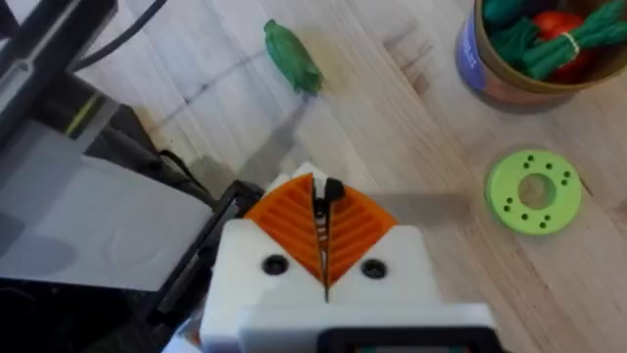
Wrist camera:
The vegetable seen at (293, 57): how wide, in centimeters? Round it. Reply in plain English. The real-world width of the vegetable seen at (293, 57) is close to 4 cm.
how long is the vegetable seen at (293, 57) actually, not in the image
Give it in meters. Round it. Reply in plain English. Tip to tip, the vegetable seen at (293, 57) measures about 0.09 m.
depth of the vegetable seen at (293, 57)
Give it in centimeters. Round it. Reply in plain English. Seen from the camera, the vegetable seen at (293, 57) lies at a depth of 38 cm.
